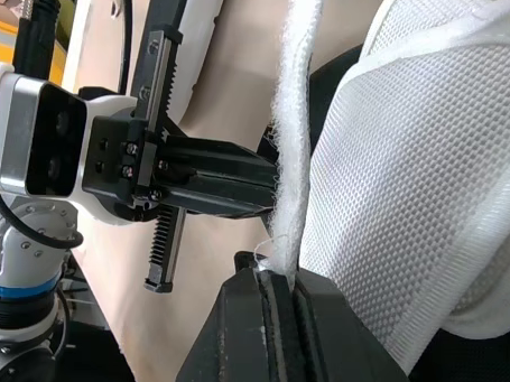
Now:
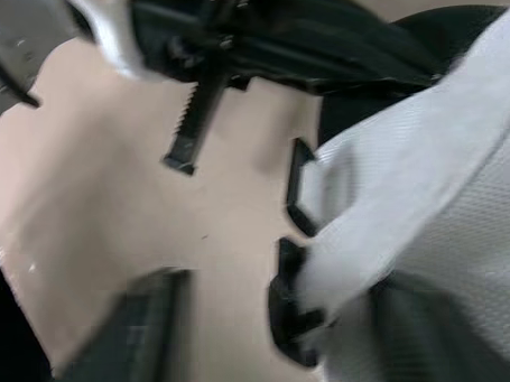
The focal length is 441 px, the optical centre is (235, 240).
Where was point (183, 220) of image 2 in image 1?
[206, 305]
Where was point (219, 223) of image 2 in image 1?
hidden
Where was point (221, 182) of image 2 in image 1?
[224, 269]
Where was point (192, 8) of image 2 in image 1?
[114, 180]
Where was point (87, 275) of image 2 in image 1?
[159, 357]
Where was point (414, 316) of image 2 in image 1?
on the gripper
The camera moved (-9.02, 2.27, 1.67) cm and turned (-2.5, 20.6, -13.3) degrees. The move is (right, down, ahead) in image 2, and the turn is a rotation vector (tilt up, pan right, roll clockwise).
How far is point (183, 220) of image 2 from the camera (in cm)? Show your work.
In image 1: (206, 305)
Lens distortion: small
Without the rotation = (206, 305) rotated by (2.5, -20.6, 13.3) degrees = (23, 262)
Shift in x = 23 − 183 = -160 px
Pixels from centre = 23 − 235 = -212 px
Depth = (focal length × move right − pixels from centre × move ahead) ÷ shift = (441 × (-9.02) − (-212) × 1.67) ÷ (-160) = (-3977.82 − (-354.04)) ÷ (-160) = -3623.78 ÷ (-160) = 22.6 cm
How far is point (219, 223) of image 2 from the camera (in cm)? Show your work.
In image 1: hidden, so can't triangulate
Depth by eye ≈ 21.4 cm
